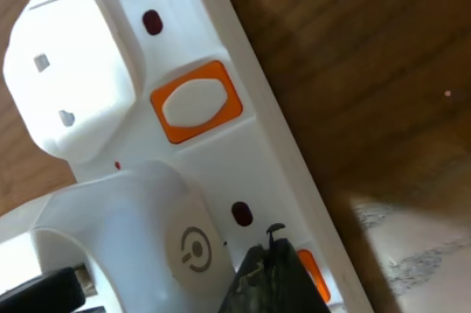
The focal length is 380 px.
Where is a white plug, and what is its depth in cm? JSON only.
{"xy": [67, 63], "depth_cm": 10.6}
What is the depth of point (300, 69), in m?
0.11
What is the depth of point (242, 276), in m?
0.08
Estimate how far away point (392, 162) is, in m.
0.10
